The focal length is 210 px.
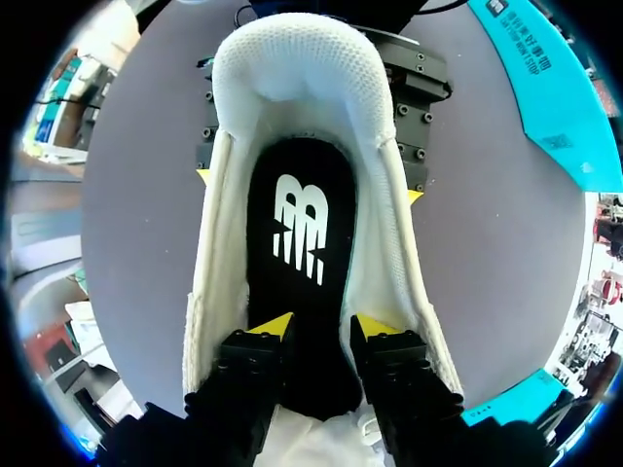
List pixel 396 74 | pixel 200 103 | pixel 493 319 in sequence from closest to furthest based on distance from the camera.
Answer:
pixel 396 74 → pixel 200 103 → pixel 493 319

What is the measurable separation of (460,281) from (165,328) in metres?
0.30

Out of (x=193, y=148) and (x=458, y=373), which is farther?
(x=458, y=373)

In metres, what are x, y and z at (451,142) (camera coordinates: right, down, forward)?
(0.110, -0.084, 0.139)

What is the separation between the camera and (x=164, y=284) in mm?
154

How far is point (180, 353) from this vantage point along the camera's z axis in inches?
6.43

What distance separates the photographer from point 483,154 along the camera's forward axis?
0.14 m

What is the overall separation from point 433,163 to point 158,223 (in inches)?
9.86

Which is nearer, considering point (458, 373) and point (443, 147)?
point (443, 147)

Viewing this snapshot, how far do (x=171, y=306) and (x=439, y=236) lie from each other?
0.26 meters

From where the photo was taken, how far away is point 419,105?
3.07 inches

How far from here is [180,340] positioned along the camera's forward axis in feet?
0.53

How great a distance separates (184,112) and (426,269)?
0.865 ft

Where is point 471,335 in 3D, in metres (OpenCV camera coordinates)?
(0.158, 0.103, 0.161)

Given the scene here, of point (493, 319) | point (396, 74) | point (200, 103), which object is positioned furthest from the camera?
point (493, 319)

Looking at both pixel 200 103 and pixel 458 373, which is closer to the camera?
pixel 200 103

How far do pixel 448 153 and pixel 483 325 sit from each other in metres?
0.18

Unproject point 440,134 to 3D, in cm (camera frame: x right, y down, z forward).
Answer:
(9.9, -9.0, 13.9)

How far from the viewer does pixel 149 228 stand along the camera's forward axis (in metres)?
0.15

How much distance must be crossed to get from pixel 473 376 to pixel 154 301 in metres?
0.40

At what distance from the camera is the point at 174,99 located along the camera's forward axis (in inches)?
5.16

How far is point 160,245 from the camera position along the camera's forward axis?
14.9 centimetres

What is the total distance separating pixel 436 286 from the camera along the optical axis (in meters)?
0.15
